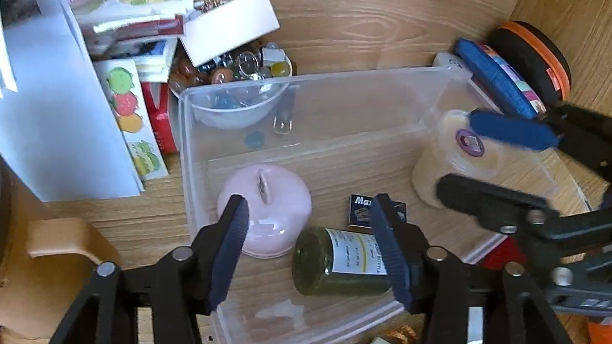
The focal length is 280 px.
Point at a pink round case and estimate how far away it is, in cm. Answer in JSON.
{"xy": [273, 213], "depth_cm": 15.4}
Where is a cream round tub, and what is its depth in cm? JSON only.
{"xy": [453, 156], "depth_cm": 17.7}
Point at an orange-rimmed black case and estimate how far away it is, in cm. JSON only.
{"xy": [533, 62], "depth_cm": 28.8}
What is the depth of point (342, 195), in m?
0.22
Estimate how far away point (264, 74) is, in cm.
22.1
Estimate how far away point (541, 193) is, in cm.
25.4
